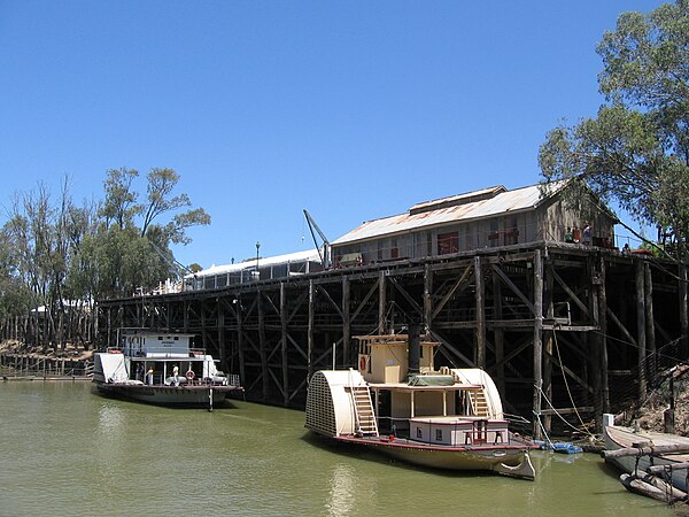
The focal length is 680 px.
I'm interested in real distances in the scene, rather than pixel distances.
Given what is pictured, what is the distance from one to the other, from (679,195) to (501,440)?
13803mm

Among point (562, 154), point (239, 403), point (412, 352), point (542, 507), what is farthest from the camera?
point (239, 403)

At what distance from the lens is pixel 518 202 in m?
37.6

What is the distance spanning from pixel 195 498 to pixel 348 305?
18.9 m

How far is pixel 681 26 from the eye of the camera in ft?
99.5

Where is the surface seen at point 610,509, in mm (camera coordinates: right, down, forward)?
(7566, 7141, 19391)

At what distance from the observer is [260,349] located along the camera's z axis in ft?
155

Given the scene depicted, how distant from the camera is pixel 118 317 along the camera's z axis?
239ft

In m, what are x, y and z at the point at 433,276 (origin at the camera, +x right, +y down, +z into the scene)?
(4.90, 0.98, 37.53)

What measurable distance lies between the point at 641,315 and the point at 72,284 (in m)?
60.3

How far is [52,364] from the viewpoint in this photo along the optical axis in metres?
75.4

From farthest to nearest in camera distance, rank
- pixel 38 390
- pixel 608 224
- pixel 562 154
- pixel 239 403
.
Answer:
pixel 38 390 > pixel 239 403 > pixel 608 224 > pixel 562 154

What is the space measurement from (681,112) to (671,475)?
18172 mm

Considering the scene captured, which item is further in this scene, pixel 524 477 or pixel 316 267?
pixel 316 267

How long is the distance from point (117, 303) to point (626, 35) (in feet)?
181

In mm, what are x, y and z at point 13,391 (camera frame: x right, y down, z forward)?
(-25803, 10330, 53062)

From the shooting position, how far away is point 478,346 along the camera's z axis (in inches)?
1191

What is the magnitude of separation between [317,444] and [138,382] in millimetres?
21515

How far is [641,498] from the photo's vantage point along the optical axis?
20.2m

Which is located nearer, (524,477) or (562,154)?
(524,477)

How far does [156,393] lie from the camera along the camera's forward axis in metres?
43.8

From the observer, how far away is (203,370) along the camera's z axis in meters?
45.9

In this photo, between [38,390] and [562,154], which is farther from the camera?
[38,390]
